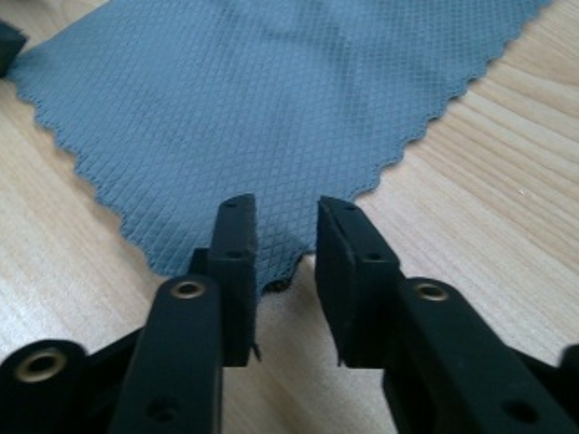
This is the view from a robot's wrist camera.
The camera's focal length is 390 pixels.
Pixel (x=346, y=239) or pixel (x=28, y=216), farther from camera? It would be pixel (x=28, y=216).
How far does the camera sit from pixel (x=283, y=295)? Roughly 11 cm from the viewpoint.
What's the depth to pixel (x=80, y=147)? Roughly 11 cm from the viewpoint.
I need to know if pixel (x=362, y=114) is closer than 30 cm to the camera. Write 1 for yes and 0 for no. 1
